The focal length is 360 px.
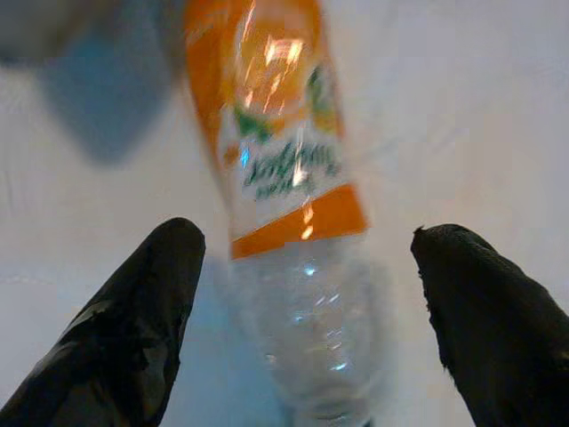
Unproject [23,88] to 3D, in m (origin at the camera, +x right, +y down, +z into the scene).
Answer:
(-0.113, -0.054, 0.158)

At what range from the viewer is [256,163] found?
123 millimetres

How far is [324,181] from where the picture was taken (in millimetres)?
126

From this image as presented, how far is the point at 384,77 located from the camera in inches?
7.47

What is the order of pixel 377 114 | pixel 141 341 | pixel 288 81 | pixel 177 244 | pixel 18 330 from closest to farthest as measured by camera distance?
1. pixel 141 341
2. pixel 177 244
3. pixel 288 81
4. pixel 18 330
5. pixel 377 114

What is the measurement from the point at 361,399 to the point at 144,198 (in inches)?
5.15

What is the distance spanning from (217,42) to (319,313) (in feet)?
0.378

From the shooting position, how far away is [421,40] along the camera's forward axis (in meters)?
0.198

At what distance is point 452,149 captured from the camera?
0.192 metres

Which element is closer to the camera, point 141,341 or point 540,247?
point 141,341

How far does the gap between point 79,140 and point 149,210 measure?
0.043 metres

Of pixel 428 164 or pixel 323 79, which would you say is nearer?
pixel 323 79

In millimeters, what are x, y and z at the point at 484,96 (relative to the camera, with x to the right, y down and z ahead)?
(112, -65, 202)

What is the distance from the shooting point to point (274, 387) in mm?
160

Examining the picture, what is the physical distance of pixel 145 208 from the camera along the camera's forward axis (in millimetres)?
160

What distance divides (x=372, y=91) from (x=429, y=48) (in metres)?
0.046

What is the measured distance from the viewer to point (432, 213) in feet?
0.600

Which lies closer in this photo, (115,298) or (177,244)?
(115,298)

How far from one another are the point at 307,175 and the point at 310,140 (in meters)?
0.012

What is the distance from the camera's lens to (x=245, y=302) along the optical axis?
0.524ft

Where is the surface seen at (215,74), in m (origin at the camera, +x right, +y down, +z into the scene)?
(-0.023, -0.047, 0.125)

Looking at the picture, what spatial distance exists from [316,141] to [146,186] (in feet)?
0.267

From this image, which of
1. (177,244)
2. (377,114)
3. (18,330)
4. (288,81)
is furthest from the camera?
(377,114)
